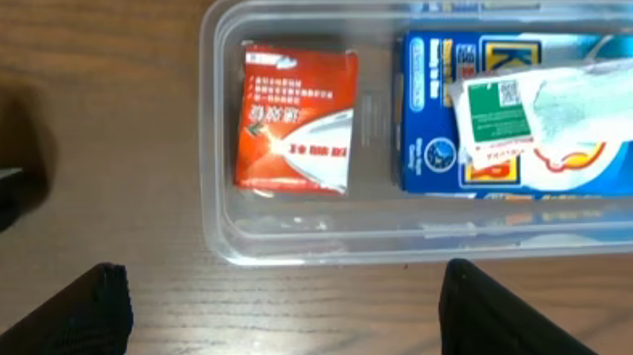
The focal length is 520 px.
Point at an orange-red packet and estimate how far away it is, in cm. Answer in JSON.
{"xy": [298, 116], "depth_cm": 31.1}
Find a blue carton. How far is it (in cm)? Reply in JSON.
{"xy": [432, 135], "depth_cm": 32.6}
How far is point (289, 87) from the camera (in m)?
0.310
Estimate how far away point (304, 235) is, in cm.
34.4
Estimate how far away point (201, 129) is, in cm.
33.7
